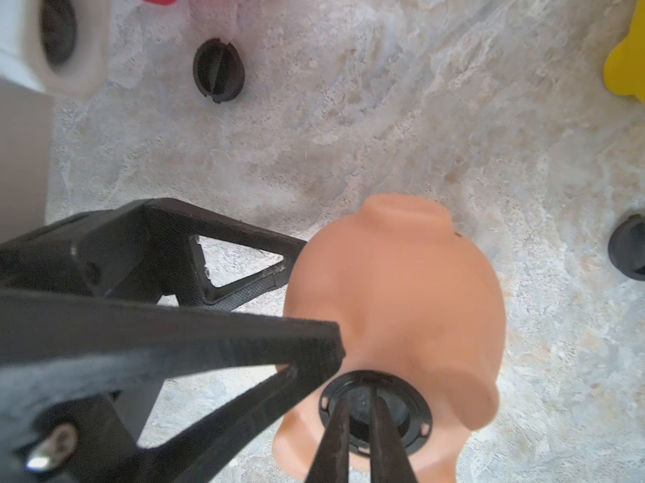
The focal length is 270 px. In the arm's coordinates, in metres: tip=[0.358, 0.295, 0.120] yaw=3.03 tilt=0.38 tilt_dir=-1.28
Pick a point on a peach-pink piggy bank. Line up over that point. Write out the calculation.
Peach-pink piggy bank: pixel (404, 271)
Going straight down, the gripper lands at: (361, 404)
Offset right in the image ≈ 0.013 m
Offset up in the image ≈ 0.045 m
Image right, in the arm's axes = (cos(yaw), sin(yaw)) = (cos(3.03), sin(3.03)) = (-0.994, 0.111)
Image up, in the arm's axes = (-sin(yaw), cos(yaw)) = (-0.111, -0.994)
Move = offset right * image right + offset up * image up = 0.013 * (-0.994, 0.111) + 0.045 * (-0.111, -0.994) = (-0.018, -0.043) m
Target = tip + move = (0.358, 0.295) + (-0.018, -0.043) = (0.340, 0.252) m
Length of the move = sqrt((-0.018)^2 + (-0.043)^2) = 0.047 m
Lined up before the move (within 0.02 m)? 0.047 >= 0.02, so no
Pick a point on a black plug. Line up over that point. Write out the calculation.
Black plug: pixel (410, 412)
Going straight down, the gripper lands at: (361, 404)
Offset right in the image ≈ 0.017 m
Offset up in the image ≈ -0.001 m
Image right, in the arm's axes = (cos(yaw), sin(yaw)) = (cos(3.03), sin(3.03)) = (-0.994, 0.111)
Image up, in the arm's axes = (-sin(yaw), cos(yaw)) = (-0.111, -0.994)
Move = offset right * image right + offset up * image up = 0.017 * (-0.994, 0.111) + (-0.001) * (-0.111, -0.994) = (-0.017, 0.003) m
Target = tip + move = (0.358, 0.295) + (-0.017, 0.003) = (0.341, 0.298) m
Length of the move = sqrt((-0.017)^2 + 0.003^2) = 0.017 m
Lined up before the move (within 0.02 m)? 0.017 < 0.02, so yes
